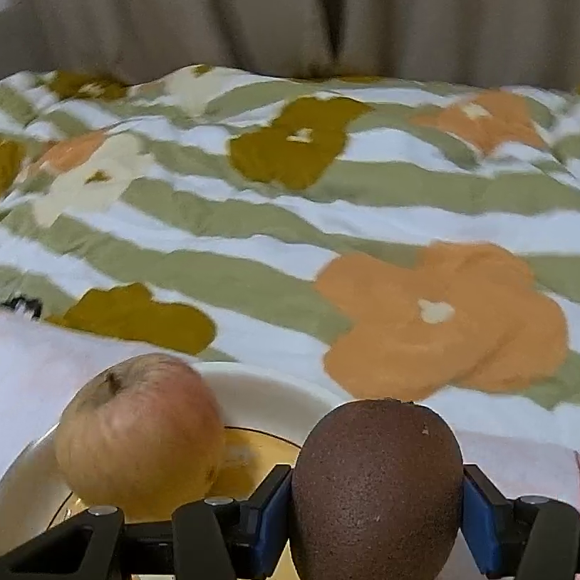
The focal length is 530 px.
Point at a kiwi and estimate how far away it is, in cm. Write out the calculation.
Pixel: (377, 476)
Endpoints: (294, 506), (459, 512)
Size in the image = sqrt((459 - 294)^2 + (512 - 506)^2) = 165 px
Real size ≈ 4.0 cm
Depth = focal length * real size / size in the image = 530 * 4.0 / 165 = 12.8 cm
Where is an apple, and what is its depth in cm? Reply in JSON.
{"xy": [140, 437], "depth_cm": 17.9}
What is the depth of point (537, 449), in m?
0.28
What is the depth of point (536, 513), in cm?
9.6
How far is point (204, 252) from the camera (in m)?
0.68
